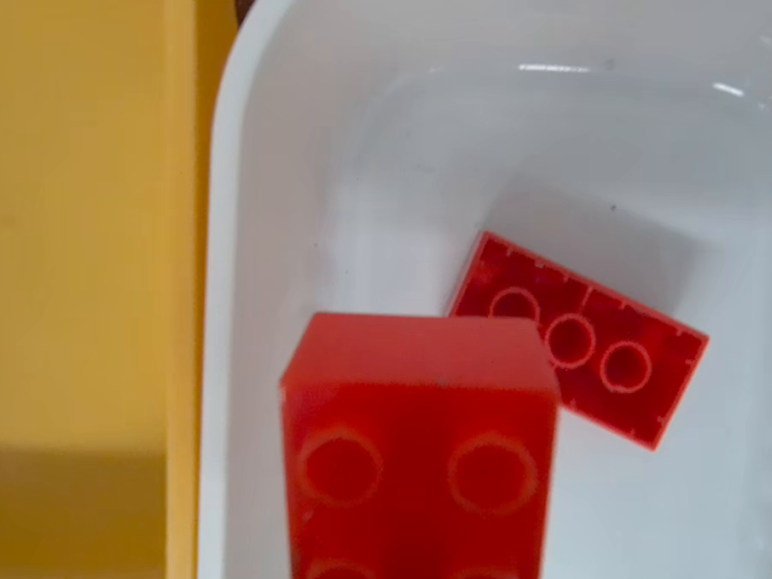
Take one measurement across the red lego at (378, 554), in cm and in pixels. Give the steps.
Physical size ≈ 2.9 cm
Endpoints: (291, 554), (540, 554)
Size in pixels = 540 - 291 = 249 px
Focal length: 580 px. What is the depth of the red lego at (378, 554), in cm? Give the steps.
Depth = focal length * physical size / size in pixels = 580 * 2.9 / 249 = 6.8 cm
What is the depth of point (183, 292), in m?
0.11
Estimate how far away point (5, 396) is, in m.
0.18
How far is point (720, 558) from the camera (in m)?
0.18
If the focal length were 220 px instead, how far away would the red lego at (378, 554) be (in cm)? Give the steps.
Depth = focal length * physical size / size in pixels = 220 * 2.9 / 249 = 2.6 cm
